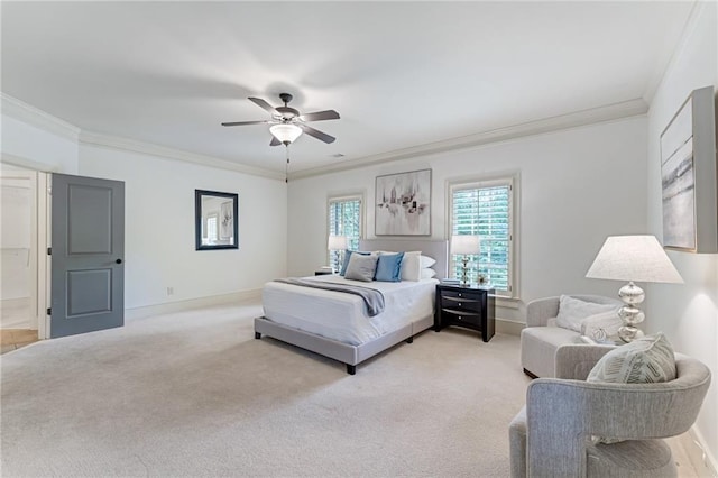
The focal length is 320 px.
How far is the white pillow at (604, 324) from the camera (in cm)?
241.4
